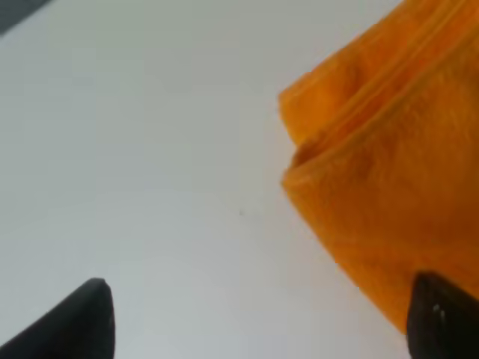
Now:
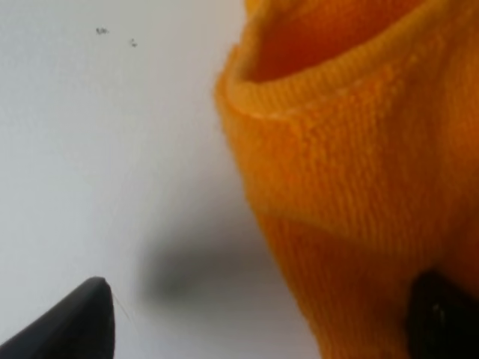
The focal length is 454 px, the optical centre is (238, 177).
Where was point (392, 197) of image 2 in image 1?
[394, 289]
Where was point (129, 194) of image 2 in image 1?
[256, 307]
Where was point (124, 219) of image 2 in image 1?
[255, 323]
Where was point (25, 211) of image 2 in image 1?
[201, 323]
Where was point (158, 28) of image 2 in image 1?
[261, 215]
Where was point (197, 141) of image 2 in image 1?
[289, 272]
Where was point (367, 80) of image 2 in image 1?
[365, 229]
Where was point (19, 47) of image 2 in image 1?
[194, 234]
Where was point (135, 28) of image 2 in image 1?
[250, 216]
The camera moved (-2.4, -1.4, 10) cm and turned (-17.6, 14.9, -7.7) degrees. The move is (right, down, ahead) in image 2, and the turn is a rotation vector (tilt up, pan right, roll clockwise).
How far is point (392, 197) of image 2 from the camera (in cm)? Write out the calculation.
In image 1: (394, 289)
Lens distortion: small
Corrected for the turn = (394, 289) rotated by (17.6, -14.9, 7.7) degrees = (261, 156)
Disparity in x = 261 − 392 = -131 px
Pixels from centre = 261 − 238 = 23 px
Depth = (focal length × move right − pixels from centre × move ahead) / disparity = (454 × (-2.4) − 23 × 10) / (-131) = (-1089.6 − 230) / (-131) = -1319.6 / (-131) = 10.1 cm
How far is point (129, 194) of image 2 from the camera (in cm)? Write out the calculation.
In image 1: (256, 307)
Lens distortion: small
Corrected for the turn = (256, 307) rotated by (17.6, -14.9, 7.7) degrees = (129, 159)
Disparity in y = 159 − 194 = -35 px
Pixels from centre = 159 − 177 = -18 px
Depth = (focal length × move down − pixels from centre × move ahead) / disparity = (454 × (-1.4) − (-18) × 10) / (-35) = (-635.6 − (-180)) / (-35) = -455.6 / (-35) = 13.0 cm
